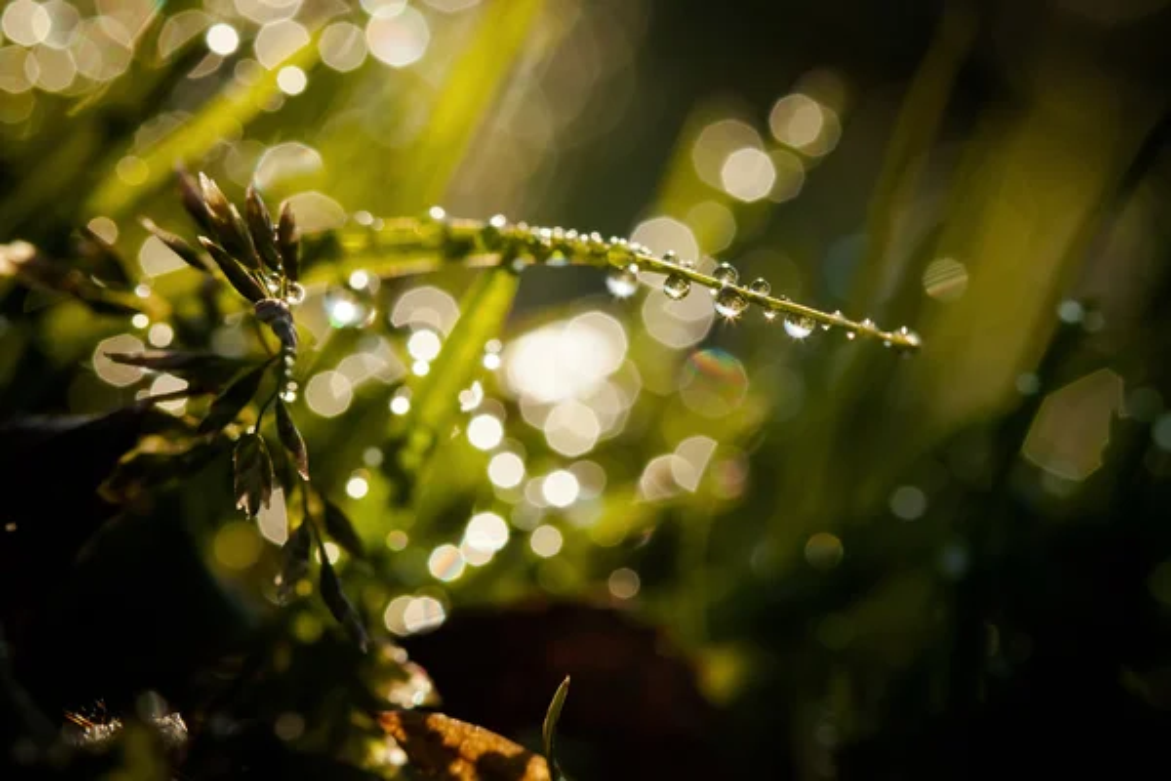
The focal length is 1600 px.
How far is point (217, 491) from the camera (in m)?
0.088
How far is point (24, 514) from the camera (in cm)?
6.8
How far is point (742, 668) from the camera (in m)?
0.097
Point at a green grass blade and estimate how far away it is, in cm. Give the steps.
Pixel: (194, 137)
Edge pixels: (90, 213), (317, 45)
Size in the image = sqrt((317 - 90)**2 + (213 - 45)**2) = 282 px
True size ~ 1.7 cm
Depth = focal length * true size / size in the image = 1600 * 1.7 / 282 = 9.6 cm
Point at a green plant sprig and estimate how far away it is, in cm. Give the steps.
Pixel: (570, 248)
Edge pixels: (336, 231), (916, 336)
Size in the image = sqrt((916 - 336)**2 + (336 - 231)**2) = 589 px
True size ~ 2.9 cm
Depth = focal length * true size / size in the image = 1600 * 2.9 / 589 = 7.9 cm
